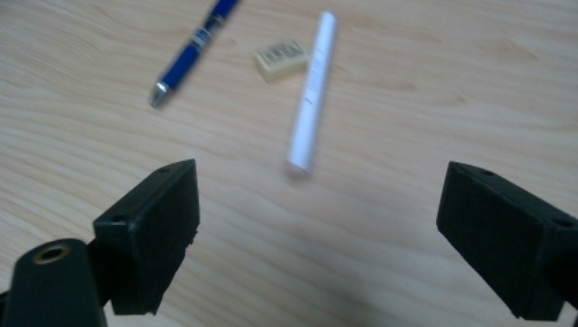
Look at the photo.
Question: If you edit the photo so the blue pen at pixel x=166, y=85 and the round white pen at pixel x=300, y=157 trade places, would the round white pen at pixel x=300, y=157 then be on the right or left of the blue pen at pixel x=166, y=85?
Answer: left

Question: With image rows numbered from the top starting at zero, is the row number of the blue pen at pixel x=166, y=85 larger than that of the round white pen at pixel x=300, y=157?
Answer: no

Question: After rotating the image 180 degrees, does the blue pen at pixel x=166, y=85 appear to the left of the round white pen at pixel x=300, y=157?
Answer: no

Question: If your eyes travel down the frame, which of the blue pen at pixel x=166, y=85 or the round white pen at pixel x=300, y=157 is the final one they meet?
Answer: the round white pen

